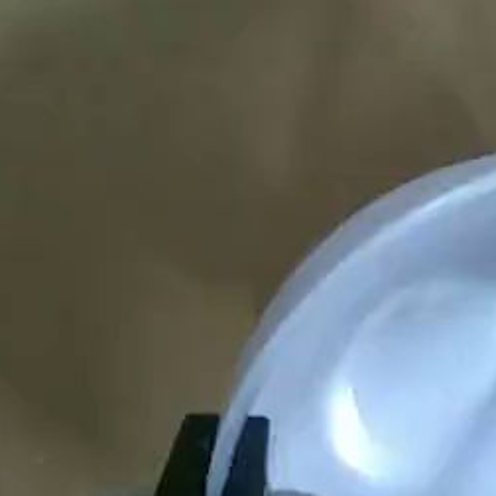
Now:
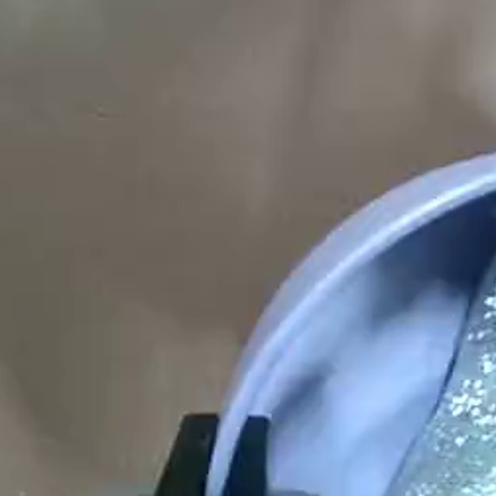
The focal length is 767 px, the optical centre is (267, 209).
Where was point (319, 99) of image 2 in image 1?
[323, 85]
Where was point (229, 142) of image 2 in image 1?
[236, 127]
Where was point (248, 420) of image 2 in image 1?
on the gripper
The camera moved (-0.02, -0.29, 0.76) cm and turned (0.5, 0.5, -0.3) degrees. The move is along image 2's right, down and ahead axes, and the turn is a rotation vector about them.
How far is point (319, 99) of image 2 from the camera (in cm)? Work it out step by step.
In image 1: (323, 85)
Lens distortion: small
Without the rotation = (323, 85) rotated by (-0.5, -0.5, 0.3) degrees = (317, 92)
Shift in y = 92 - 99 = -7 px, too small to triangulate
Depth ≈ 17.7 cm
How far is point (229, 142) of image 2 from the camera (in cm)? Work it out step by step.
In image 1: (236, 127)
Lens distortion: small
Without the rotation = (236, 127) rotated by (-0.5, -0.5, 0.3) degrees = (230, 134)
Shift in y = 134 - 142 = -8 px, too small to triangulate
Depth ≈ 17.4 cm
